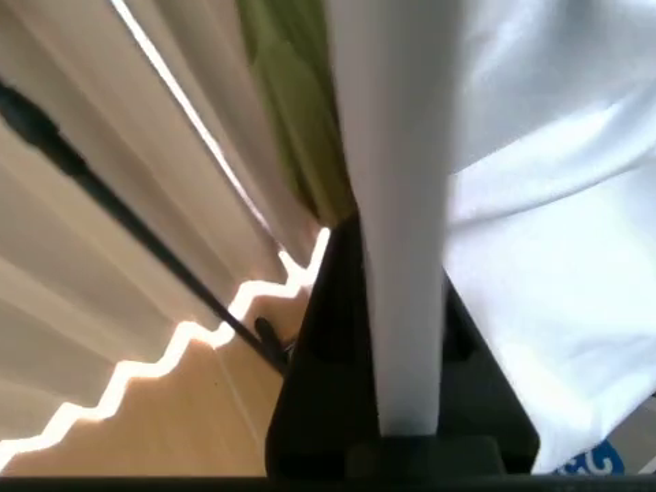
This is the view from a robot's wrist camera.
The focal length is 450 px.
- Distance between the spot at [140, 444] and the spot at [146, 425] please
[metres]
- They're about 0.041 metres apart.
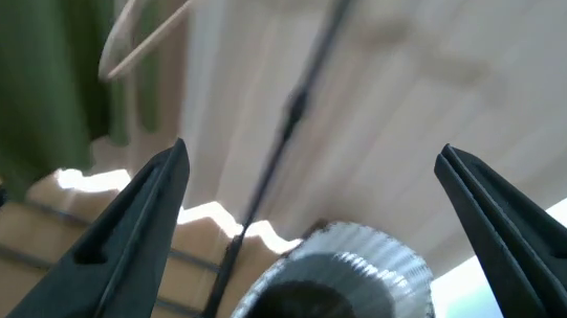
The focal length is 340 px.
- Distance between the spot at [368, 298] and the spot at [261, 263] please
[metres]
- They're about 0.376 metres apart.
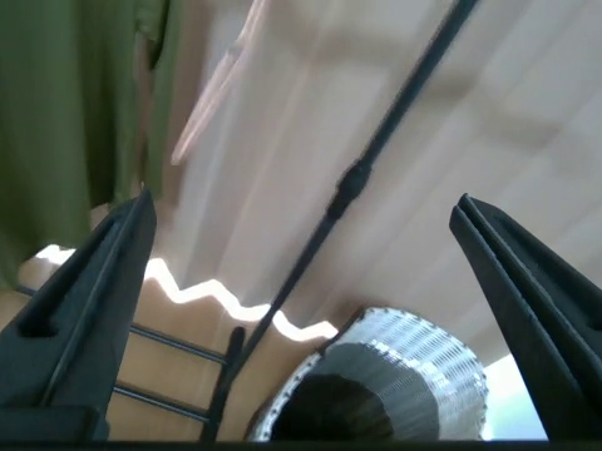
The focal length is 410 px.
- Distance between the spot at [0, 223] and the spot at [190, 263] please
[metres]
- They're about 0.477 metres apart.
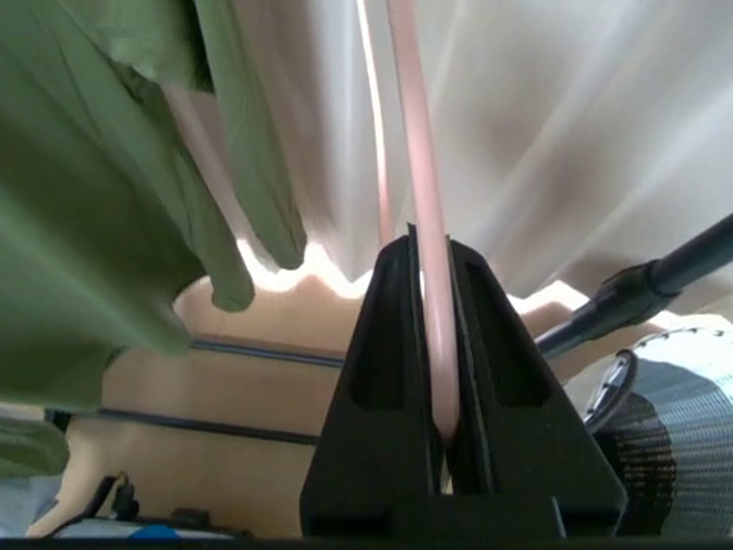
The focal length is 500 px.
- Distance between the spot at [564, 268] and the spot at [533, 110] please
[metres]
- They're about 0.491 metres apart.
